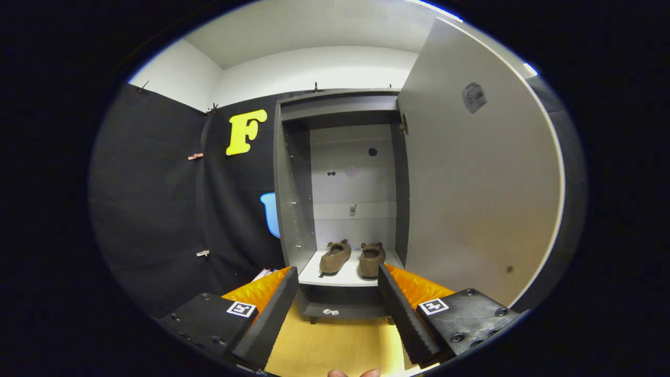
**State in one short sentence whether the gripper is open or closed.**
The gripper is open.

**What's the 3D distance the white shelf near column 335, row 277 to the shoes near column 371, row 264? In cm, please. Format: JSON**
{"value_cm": 12.4}

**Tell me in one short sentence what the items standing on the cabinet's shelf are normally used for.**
They are worn on the feet to protect them and keep them comfortable.

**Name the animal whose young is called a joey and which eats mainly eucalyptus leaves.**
The koala

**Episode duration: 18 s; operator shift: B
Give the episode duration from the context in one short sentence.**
The episode duration is 18 s.

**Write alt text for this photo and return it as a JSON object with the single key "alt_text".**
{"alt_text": "Fisheye view of an open cabinet with a pair of brown shoes on a white shelf, seen between two gripper jaws, with a yellow letter F on a black curtain to the left."}

